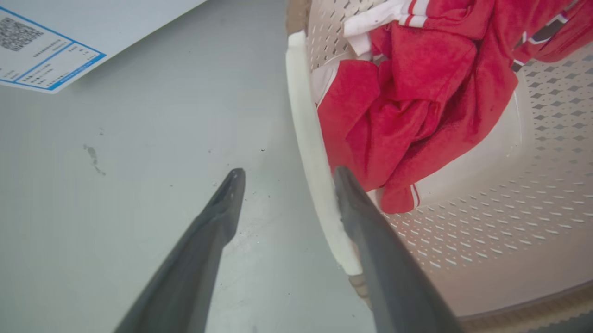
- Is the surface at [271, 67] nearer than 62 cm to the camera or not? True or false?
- True.
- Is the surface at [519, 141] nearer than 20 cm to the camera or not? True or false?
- False.
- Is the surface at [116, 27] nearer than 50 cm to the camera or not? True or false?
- True.
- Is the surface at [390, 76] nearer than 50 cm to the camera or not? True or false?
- True.
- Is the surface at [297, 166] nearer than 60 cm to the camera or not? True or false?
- True.
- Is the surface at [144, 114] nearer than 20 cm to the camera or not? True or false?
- False.
